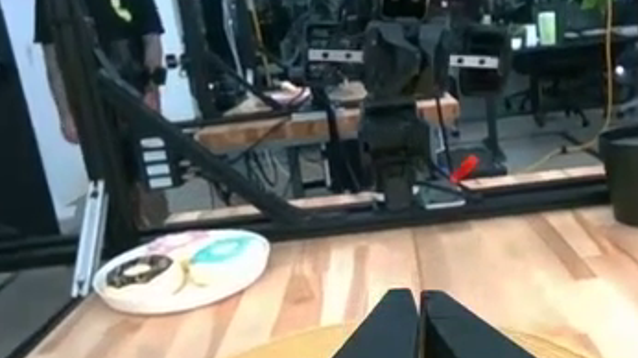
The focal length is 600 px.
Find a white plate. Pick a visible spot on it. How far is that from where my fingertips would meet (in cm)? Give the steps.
Where the fingertips would meet: at (428, 321), depth: about 10.9 cm
White plate: at (227, 253), depth: about 65.1 cm
Forward = object depth - fingertip depth = 65.1 - 10.9 = 54.2 cm
Right of the fingertips: about -16.5 cm
Down from the fingertips: about 1.9 cm
Total distance = sqrt(forward^2 + right^2 + down^2) = sqrt(54.2^2 + (-16.5)^2 + 1.9^2) = 56.7 cm
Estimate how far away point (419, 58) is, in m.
0.51
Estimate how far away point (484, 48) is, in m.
0.55
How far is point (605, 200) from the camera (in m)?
0.76
